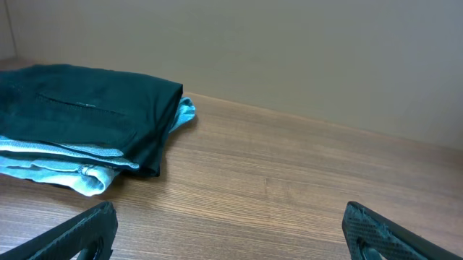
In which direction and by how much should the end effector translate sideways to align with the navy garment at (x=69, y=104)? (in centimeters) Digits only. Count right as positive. -22.6
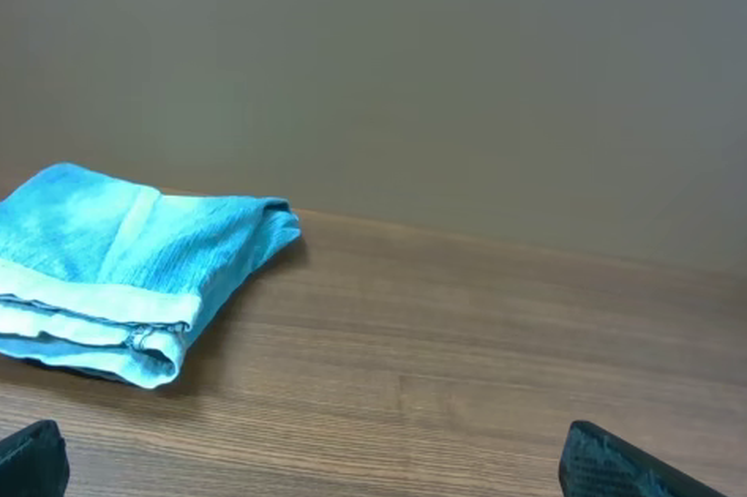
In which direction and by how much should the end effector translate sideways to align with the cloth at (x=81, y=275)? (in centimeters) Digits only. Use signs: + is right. -16.3
